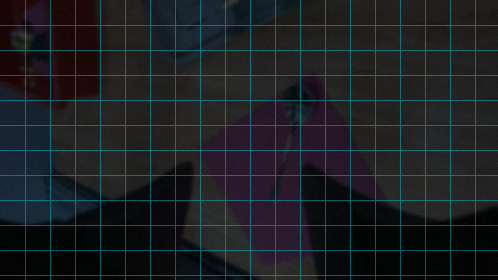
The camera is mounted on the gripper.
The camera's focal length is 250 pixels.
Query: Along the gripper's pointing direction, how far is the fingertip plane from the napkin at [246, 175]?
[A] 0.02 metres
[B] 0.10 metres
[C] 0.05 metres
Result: [B] 0.10 metres
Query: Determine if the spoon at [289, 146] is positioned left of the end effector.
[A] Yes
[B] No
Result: [B] No
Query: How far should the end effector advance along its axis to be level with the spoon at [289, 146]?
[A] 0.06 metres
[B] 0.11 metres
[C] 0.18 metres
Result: [B] 0.11 metres
